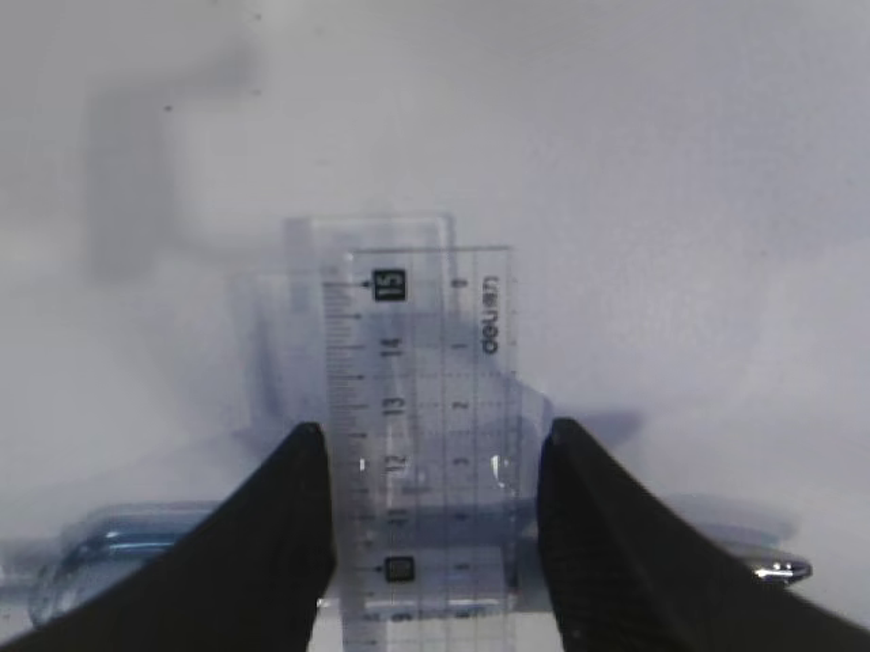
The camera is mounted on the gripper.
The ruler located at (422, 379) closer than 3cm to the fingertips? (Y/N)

Y.

